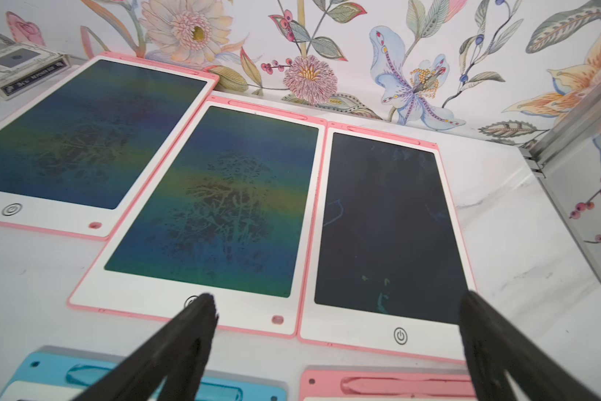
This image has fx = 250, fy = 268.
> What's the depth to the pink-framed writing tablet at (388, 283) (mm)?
260 millimeters
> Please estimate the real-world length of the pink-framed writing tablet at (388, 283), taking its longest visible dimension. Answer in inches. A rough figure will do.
12 inches
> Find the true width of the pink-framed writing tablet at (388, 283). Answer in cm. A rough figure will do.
19 centimeters
